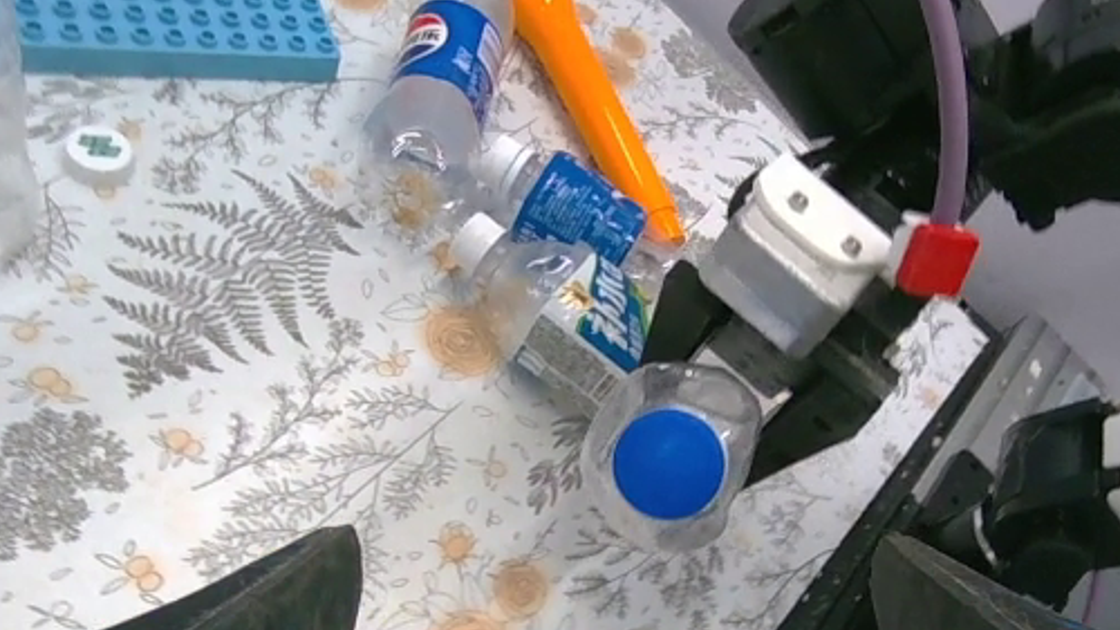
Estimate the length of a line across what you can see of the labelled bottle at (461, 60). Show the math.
True size ≈ 5.5 cm
Opposite edges: (406, 39), (498, 74)
Apparent size = √((498 - 406)² + (74 - 39)²) = 98 px
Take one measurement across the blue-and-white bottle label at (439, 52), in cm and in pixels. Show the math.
True size ≈ 5.6 cm
Opposite edges: (405, 41), (499, 72)
Apparent size = √((499 - 405)² + (72 - 41)²) = 99 px
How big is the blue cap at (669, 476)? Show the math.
True size ≈ 2.9 cm
Opposite edges: (669, 409), (669, 519)
Apparent size = 519 - 409 = 110 px
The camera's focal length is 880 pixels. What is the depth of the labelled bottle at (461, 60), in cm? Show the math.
Distance = focal length × true size / apparent size = 880 × 5.5 / 98 = 49.4 cm
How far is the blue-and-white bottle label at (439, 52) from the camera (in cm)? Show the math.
Distance = focal length × true size / apparent size = 880 × 5.6 / 99 = 49.8 cm
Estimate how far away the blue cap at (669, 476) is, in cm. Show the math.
Distance = focal length × true size / apparent size = 880 × 2.9 / 110 = 23.2 cm
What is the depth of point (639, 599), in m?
0.460
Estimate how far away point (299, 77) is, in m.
0.508
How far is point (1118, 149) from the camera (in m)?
0.279
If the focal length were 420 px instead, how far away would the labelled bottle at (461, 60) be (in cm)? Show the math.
Distance = focal length × true size / apparent size = 420 × 5.5 / 98 = 23.6 cm
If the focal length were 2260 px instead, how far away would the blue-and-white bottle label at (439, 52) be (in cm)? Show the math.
Distance = focal length × true size / apparent size = 2260 × 5.6 / 99 = 127.8 cm
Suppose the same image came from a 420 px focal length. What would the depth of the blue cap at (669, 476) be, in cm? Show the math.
Distance = focal length × true size / apparent size = 420 × 2.9 / 110 = 11.1 cm
